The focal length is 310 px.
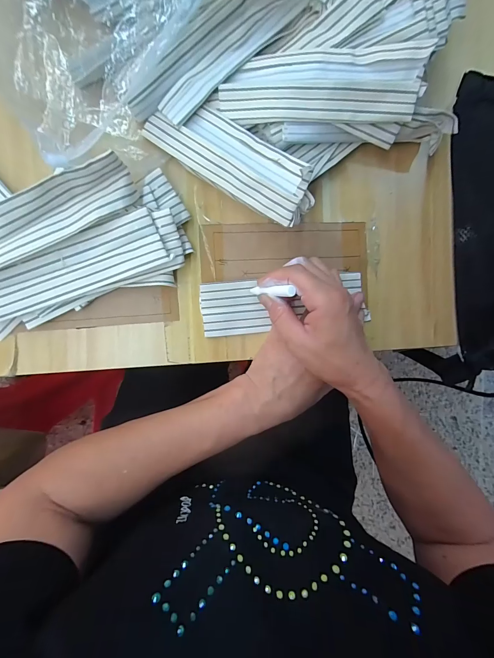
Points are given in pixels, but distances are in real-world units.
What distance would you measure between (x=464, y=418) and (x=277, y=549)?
129.7cm

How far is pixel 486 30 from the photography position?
33.3 centimetres

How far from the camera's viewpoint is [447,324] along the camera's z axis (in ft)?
1.133

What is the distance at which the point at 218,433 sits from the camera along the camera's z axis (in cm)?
27.9

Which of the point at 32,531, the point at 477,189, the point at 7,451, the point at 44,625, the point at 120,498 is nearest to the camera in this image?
the point at 44,625

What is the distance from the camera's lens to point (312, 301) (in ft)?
0.798

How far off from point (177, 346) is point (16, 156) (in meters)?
0.232

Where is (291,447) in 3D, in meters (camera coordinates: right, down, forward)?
(0.062, 0.164, 0.422)

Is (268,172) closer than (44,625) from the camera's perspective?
No

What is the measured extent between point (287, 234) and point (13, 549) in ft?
1.083

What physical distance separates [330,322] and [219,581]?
0.594 ft

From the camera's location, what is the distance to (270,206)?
27.1 centimetres

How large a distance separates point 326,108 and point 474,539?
0.381 meters

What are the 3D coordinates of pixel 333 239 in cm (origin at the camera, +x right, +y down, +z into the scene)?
(9.2, -9.5, 32.6)

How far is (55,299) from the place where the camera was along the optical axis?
28.2 centimetres

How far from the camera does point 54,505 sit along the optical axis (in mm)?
231

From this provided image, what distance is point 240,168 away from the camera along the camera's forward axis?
0.276m

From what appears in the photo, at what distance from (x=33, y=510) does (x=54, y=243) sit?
209 mm

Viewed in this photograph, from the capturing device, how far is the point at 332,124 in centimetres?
27.8

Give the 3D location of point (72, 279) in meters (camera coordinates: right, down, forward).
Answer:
(-0.160, -0.045, 0.280)

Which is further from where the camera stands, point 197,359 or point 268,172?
point 197,359

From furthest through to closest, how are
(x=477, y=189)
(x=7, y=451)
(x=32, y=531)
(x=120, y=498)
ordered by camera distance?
1. (x=7, y=451)
2. (x=477, y=189)
3. (x=120, y=498)
4. (x=32, y=531)

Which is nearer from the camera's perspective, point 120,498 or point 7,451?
point 120,498
